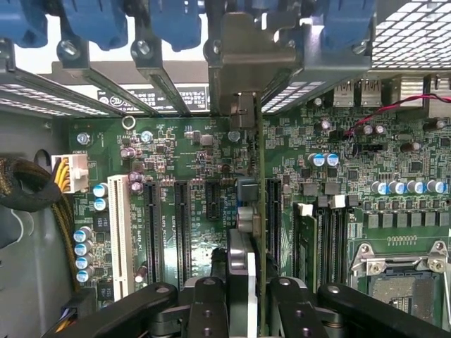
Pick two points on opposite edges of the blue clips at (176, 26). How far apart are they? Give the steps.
Actual span ≈ 1.2 cm
Endpoints: (151, 26), (201, 26)
Span in the image = 201 - 151 = 50 px
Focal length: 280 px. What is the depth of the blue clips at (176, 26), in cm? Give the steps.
Depth = focal length × actual span / span in the image = 280 × 1.2 / 50 = 6.7 cm
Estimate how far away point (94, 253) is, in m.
0.19
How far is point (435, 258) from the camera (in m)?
0.20
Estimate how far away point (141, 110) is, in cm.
16.3
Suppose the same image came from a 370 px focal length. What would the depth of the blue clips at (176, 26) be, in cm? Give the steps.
Depth = focal length × actual span / span in the image = 370 × 1.2 / 50 = 8.9 cm
